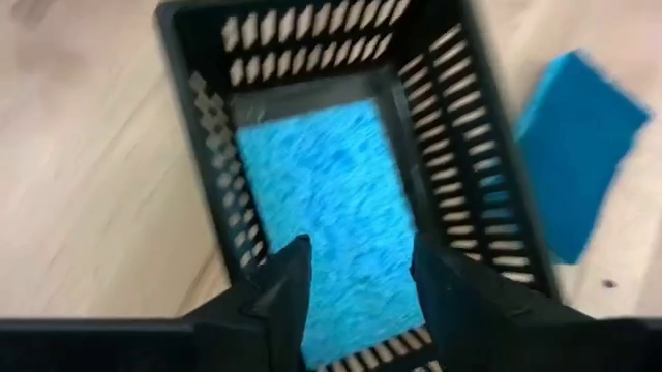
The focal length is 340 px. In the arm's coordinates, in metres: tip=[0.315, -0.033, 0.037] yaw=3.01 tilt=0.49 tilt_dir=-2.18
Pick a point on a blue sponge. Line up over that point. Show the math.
Blue sponge: at (330, 202)
Where the gripper would land: (341, 240)
Gap right in the picture ≈ -0.004 m
Gap up in the picture ≈ 0.017 m
Picture right, in the arm's axes = (cos(yaw), sin(yaw)) = (cos(3.01), sin(3.01)) = (-0.991, 0.131)
Picture up, in the arm's axes = (-sin(yaw), cos(yaw)) = (-0.131, -0.991)
Move = gap right × picture right + gap up × picture up = -0.004 × (-0.991, 0.131) + 0.017 × (-0.131, -0.991) = (0.002, -0.017) m
New position = tip + move = (0.315, -0.033) + (0.002, -0.017) = (0.317, -0.050) m
Distance to move = √(0.002² + (-0.017)²) = 0.017 m
Already lined up (within 0.02 m)? 0.017 < 0.02, so yes
